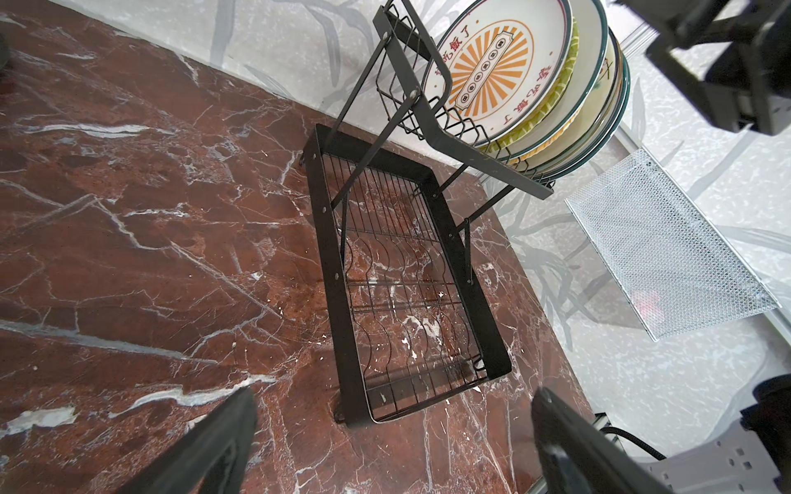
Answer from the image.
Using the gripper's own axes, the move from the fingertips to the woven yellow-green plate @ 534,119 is 14.7cm right, 6.8cm up and 25.2cm forward.
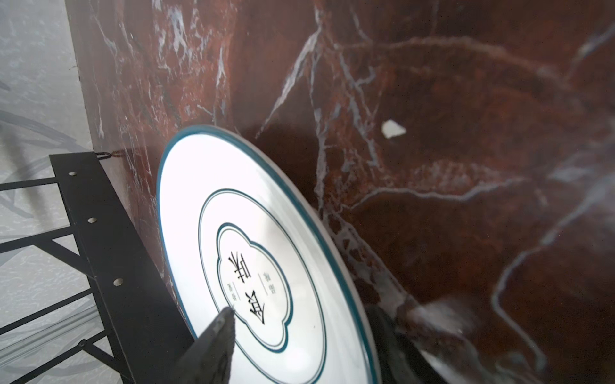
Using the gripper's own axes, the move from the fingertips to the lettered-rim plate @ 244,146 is 2.4cm left, 6.4cm up and 2.6cm forward.
